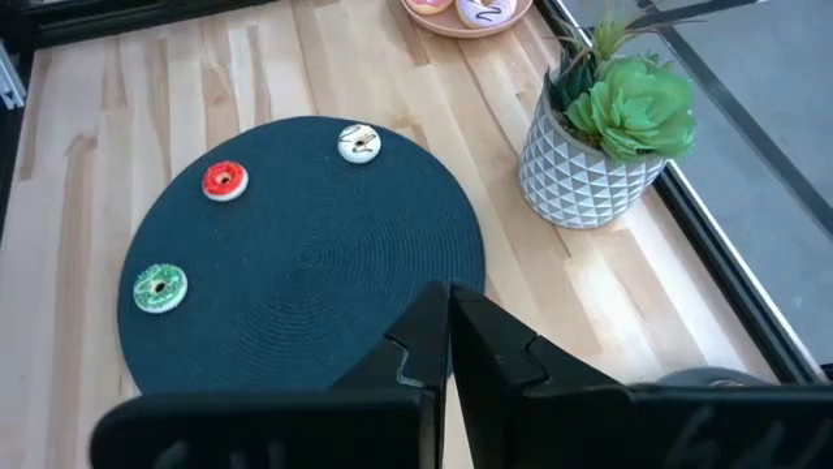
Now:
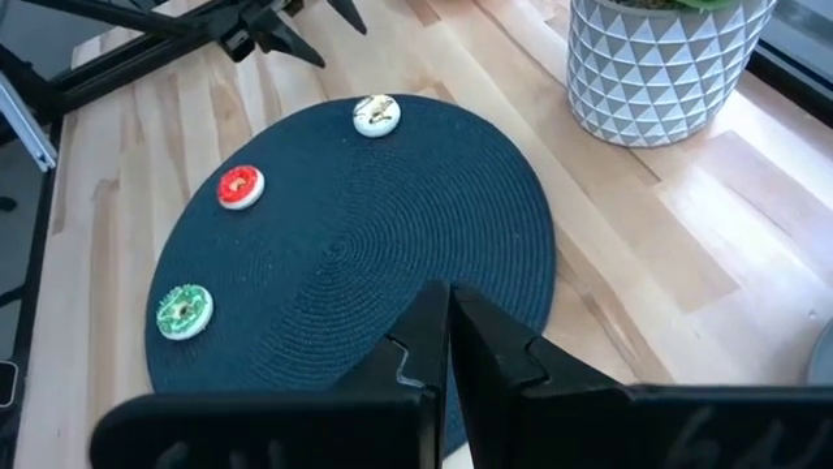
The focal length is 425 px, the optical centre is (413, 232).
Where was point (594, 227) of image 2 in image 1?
[515, 284]
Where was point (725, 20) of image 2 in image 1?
[633, 168]
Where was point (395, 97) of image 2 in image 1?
[378, 130]
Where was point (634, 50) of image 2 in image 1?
[571, 167]
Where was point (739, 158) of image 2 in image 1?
[628, 252]
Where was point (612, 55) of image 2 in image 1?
[555, 164]
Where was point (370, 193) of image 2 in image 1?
[342, 214]
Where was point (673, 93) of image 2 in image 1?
[592, 201]
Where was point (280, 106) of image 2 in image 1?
[270, 107]
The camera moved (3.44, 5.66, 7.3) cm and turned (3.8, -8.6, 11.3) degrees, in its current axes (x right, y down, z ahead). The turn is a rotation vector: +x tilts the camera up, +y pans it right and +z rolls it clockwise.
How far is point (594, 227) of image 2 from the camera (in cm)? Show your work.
In image 1: (515, 284)
Lens distortion: small
Corrected for the turn = (515, 284) rotated by (-3.8, 8.6, -11.3) degrees = (598, 287)
Shift in y = 287 - 227 = 60 px
Pixels from centre = 287 - 232 = 55 px
Depth = (focal length * move down - pixels from centre * move ahead) / shift = (425 * 5.66 - 55 * 7.3) / 60 = (2405.5 - 401.5) / 60 = 2004 / 60 = 33.4 cm
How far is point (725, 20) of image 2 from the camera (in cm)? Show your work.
In image 1: (633, 168)
Lens distortion: small
Corrected for the turn = (633, 168) rotated by (-3.8, 8.6, -11.3) degrees = (702, 140)
Shift in y = 140 - 20 = 120 px
Pixels from centre = 140 - 232 = -92 px
Depth = (focal length * move down - pixels from centre * move ahead) / shift = (425 * 5.66 - (-92) * 7.3) / 120 = (2405.5 - (-671.6)) / 120 = 3077.1 / 120 = 25.6 cm
